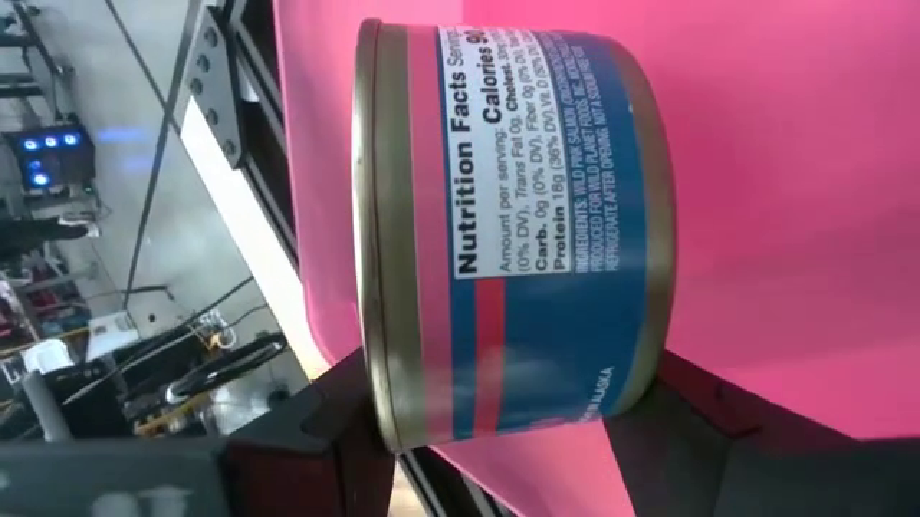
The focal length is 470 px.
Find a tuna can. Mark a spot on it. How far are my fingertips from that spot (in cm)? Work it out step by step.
Where the fingertips would meet: pixel (506, 345), depth ≈ 11.0 cm
Tuna can: pixel (512, 165), depth ≈ 6.5 cm
Ahead = object depth - fingertip depth = 6.5 - 11.0 = -4.5 cm
Right of the fingertips ≈ -0.3 cm
Down from the fingertips ≈ -3.3 cm
Straight-line distance = √(ahead² + right² + down²) = √((-4.5)² + (-0.3)² + (-3.3)²) = 5.6 cm
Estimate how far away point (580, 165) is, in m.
0.067
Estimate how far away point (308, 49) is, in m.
0.146
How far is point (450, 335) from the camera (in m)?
0.065
